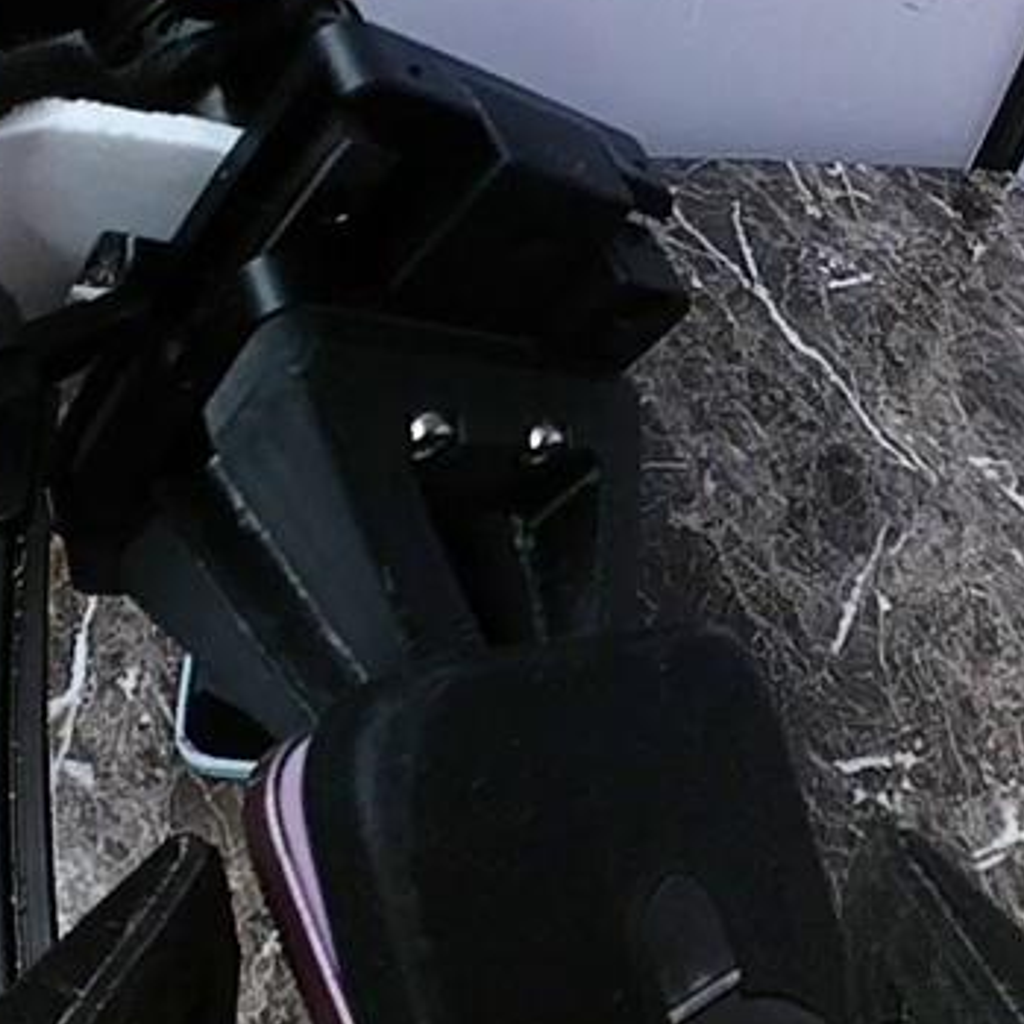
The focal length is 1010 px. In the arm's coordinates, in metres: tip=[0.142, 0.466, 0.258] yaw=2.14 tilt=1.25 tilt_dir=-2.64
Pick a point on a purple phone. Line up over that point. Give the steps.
Purple phone: pixel (277, 805)
Where the gripper would land: (542, 890)
Error right in the picture ≈ -0.028 m
Error up in the picture ≈ 0.008 m
Picture right, in the arm's axes = (cos(yaw), sin(yaw)) = (cos(2.14), sin(2.14)) = (-0.539, 0.842)
Picture up, in the arm's axes = (-sin(yaw), cos(yaw)) = (-0.842, -0.539)
Move = error right × picture right + error up × picture up = -0.028 × (-0.539, 0.842) + 0.008 × (-0.842, -0.539) = (0.008, -0.028) m
Target = tip + move = (0.142, 0.466) + (0.008, -0.028) = (0.150, 0.438) m
Distance to move = √(0.008² + (-0.028)²) = 0.029 m
Lined up before the move (within 0.02 m)? 0.029 ≥ 0.02, so no
